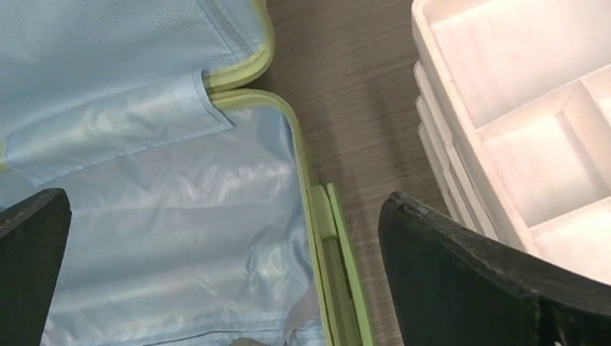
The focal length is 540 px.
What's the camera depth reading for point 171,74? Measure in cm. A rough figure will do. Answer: 50 centimeters
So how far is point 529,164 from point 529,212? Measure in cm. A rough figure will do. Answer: 3 centimeters
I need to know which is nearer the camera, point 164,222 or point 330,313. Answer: point 330,313
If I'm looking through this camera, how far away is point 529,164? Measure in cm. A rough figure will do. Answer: 32 centimeters
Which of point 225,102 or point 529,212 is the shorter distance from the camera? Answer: point 529,212
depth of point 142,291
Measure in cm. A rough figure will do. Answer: 56 centimeters
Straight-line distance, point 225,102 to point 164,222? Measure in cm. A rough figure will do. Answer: 18 centimeters
